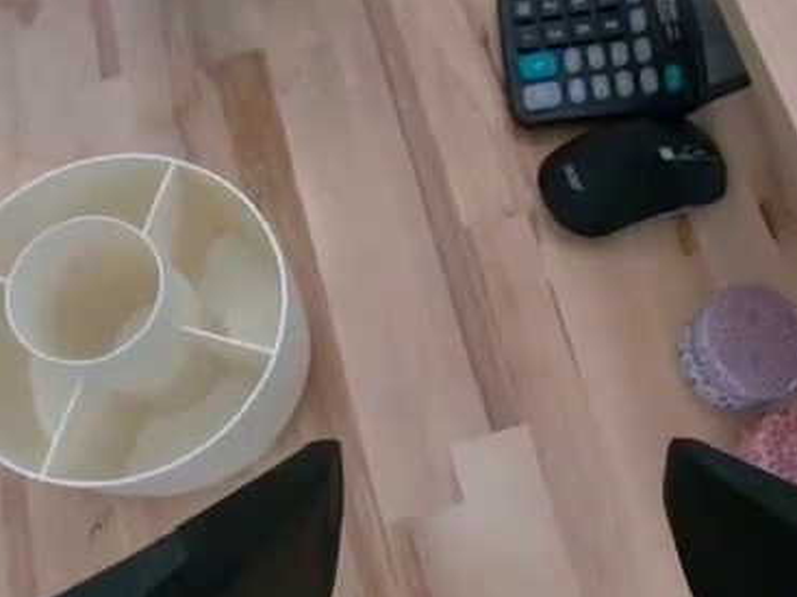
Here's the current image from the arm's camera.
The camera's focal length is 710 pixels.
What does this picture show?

A tabletop seen from above holds a round white divided container, a black computer mouse, a calculator, and a purple and a pinkish-red object at the right, with dark gripper fingers at the bottom.

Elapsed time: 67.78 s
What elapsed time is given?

67.78 s

Is the black mouse at pixel x=626, y=179 within 40 mm of the gripper's line of approach? Return JSON.

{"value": false}

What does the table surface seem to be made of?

Wood

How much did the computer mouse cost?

The photo can't tell us that.

If the gripper moves 840 mm in the direction it points, is it still short of the calculator at pixel x=609, y=40, or not? Return JSON.

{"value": false}

How far left or right should I steer the arm to line up with the calculator at pixel x=609, y=40? Measure in mm. Return JSON. Count right as positive.

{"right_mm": 91}

